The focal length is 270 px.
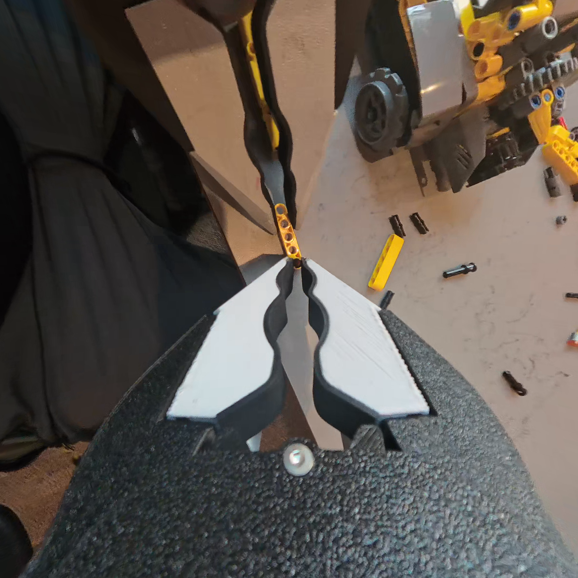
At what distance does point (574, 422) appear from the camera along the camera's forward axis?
23.1cm

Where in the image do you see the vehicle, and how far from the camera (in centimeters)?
(464, 73), 12.4 centimeters

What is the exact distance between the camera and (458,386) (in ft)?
0.225

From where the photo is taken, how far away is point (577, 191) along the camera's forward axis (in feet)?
0.691

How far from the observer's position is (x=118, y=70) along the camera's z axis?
3.40 inches

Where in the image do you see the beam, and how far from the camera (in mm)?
(288, 232), 160 mm

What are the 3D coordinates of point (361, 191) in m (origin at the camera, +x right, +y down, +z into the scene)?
(0.048, -0.065, 0.176)

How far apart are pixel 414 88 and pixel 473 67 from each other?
2.7cm

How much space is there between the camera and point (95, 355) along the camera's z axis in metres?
0.230

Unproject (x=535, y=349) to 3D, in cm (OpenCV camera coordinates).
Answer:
(20.8, 5.1, 21.6)

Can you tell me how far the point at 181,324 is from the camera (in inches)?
9.95

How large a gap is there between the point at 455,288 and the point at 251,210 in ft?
0.530

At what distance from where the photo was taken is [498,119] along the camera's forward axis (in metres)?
0.138

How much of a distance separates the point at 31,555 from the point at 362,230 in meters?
0.322

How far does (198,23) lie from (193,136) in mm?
32

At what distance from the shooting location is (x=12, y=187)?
202 mm

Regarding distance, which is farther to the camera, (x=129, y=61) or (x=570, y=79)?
(x=570, y=79)

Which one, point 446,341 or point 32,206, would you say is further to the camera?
point 32,206
